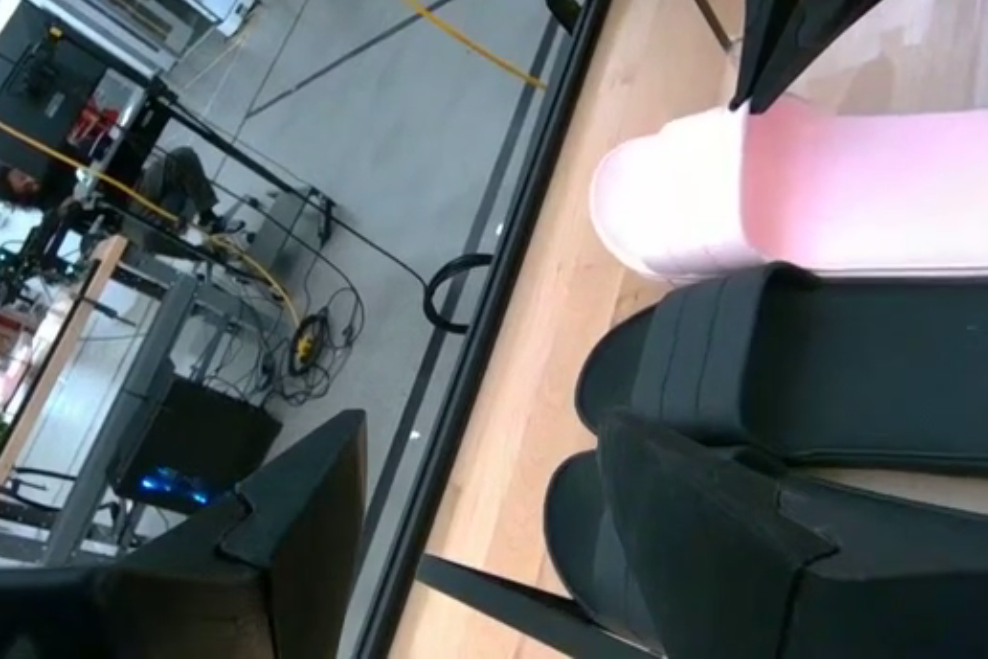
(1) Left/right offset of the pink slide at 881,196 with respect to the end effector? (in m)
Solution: right: 0.213 metres
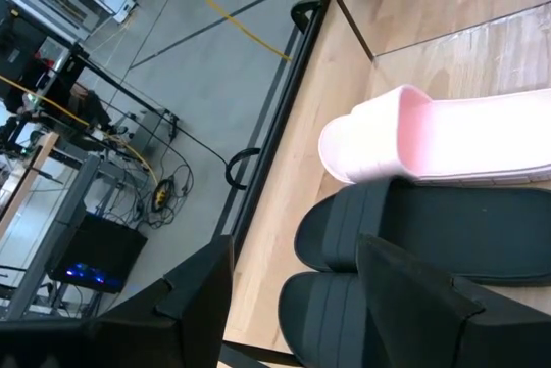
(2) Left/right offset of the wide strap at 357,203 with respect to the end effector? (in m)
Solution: right: 0.080 metres
